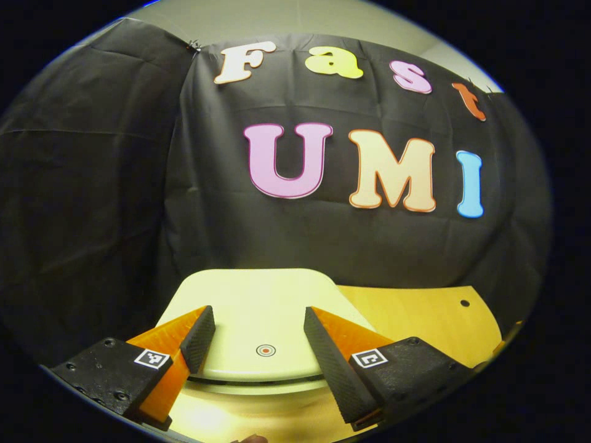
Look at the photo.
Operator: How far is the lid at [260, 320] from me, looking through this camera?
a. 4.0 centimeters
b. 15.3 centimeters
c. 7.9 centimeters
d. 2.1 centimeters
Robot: b.
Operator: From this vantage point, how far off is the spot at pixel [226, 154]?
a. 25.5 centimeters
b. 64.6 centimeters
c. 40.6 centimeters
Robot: b.
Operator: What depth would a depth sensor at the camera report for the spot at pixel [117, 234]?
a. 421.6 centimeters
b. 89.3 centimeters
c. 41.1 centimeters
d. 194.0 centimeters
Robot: c.
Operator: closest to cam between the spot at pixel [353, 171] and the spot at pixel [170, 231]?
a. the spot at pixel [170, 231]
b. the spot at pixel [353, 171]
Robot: b.
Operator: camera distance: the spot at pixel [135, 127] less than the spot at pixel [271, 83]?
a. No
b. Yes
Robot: b.
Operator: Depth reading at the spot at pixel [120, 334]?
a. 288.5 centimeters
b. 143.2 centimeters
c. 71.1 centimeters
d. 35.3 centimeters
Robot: d.
